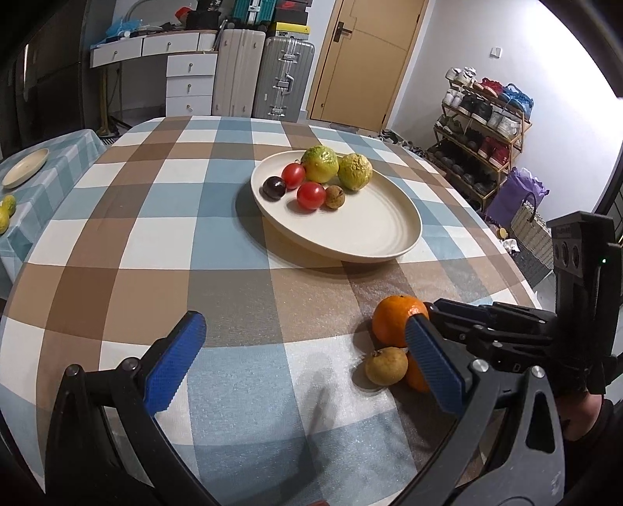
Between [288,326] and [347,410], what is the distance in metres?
0.089

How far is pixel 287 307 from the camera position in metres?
0.212

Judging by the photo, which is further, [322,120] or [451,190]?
[322,120]

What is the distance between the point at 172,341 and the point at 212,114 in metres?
1.998

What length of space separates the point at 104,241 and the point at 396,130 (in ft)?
10.870

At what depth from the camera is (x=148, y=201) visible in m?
0.264

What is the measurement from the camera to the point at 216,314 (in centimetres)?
18.9

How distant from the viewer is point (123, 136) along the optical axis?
38.8cm

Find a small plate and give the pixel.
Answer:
(25, 167)

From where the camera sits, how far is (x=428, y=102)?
2.168 metres

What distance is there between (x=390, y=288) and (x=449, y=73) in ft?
7.813

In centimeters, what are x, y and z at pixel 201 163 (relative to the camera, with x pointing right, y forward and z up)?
(-17.0, 35.4, 13.2)

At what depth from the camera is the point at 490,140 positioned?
1345mm

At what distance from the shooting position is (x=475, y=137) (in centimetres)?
150.7

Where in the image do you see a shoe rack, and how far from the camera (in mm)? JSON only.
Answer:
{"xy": [483, 129], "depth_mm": 1438}

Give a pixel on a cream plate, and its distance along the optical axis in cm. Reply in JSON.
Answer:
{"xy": [373, 230], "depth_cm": 31.5}

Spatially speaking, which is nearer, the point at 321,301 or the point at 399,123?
the point at 321,301

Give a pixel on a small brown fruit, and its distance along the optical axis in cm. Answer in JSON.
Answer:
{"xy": [385, 366], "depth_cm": 16.0}

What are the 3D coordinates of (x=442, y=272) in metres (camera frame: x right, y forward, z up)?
(0.194, 0.296, -0.041)

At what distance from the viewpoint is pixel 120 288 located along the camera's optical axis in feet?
0.573

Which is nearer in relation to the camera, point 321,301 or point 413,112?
point 321,301
